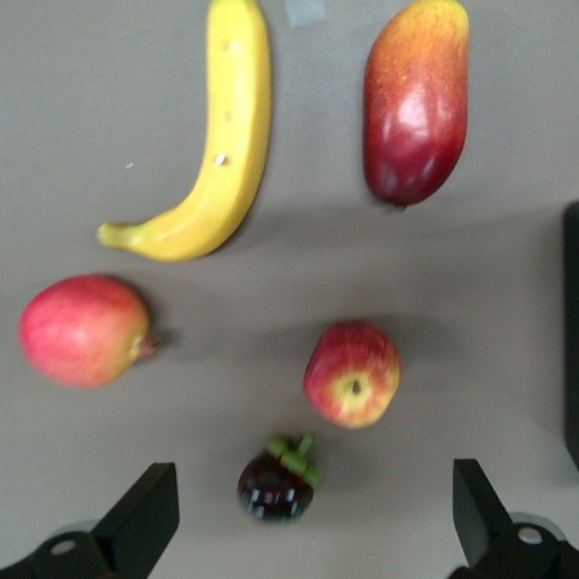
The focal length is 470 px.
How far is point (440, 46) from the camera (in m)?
0.259
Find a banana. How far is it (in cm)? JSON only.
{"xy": [237, 133], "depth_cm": 28.7}
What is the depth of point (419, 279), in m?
0.356
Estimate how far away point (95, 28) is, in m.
0.300
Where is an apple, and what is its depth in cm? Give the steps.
Pixel: (352, 373)
Edge pixels: (330, 421), (377, 327)
Apparent span = √((377 - 330)² + (421 - 327)²) = 105 px
Real span ≈ 7.4 cm
Depth = focal length · real span / apparent span = 470 · 7.4 / 105 = 33.1 cm
